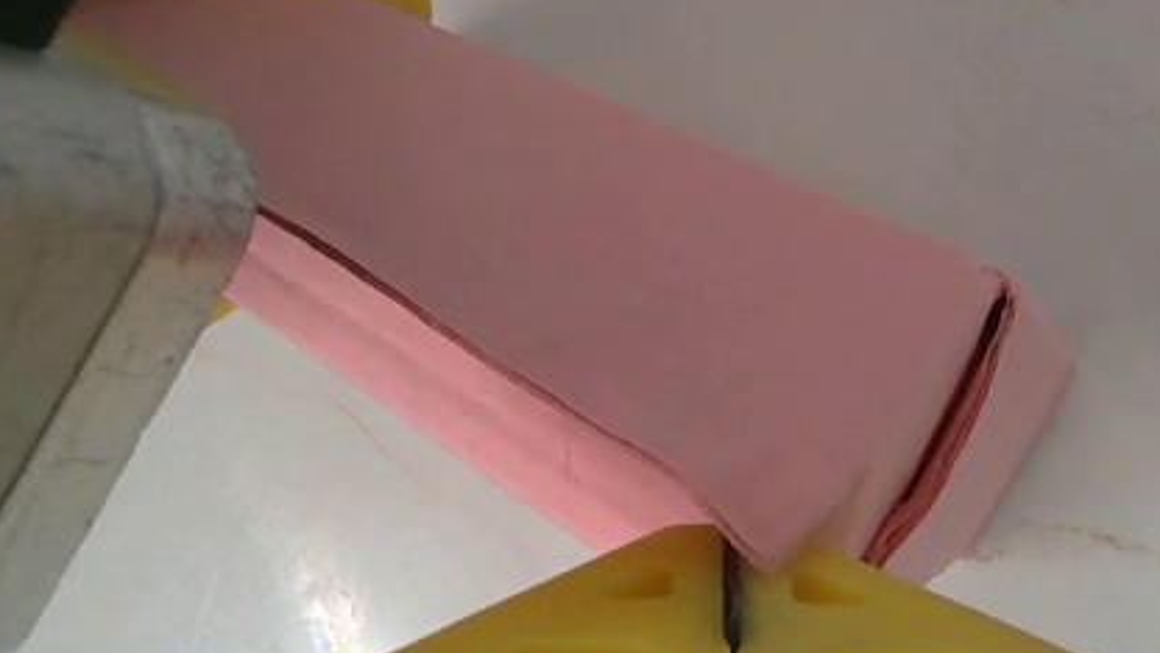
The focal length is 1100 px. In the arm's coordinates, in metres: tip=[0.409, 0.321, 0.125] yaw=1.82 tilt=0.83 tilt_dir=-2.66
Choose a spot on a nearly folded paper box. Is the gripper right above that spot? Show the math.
Nearly folded paper box: at (651, 308)
Where the gripper would land: (886, 576)
Offset right in the image ≈ -0.007 m
Offset up in the image ≈ 0.024 m
Image right, in the arm's axes = (cos(yaw), sin(yaw)) = (cos(1.82), sin(1.82)) = (-0.247, 0.969)
Image up, in the arm's axes = (-sin(yaw), cos(yaw)) = (-0.969, -0.247)
Move = offset right × image right + offset up × image up = -0.007 × (-0.247, 0.969) + 0.024 × (-0.969, -0.247) = (-0.022, -0.013) m
Target = tip + move = (0.409, 0.321) + (-0.022, -0.013) = (0.387, 0.308) m
Length of the move = √((-0.022)² + (-0.013)²) = 0.026 m
Lined up (within 0.02 m)? 0.026 ≥ 0.02, so no
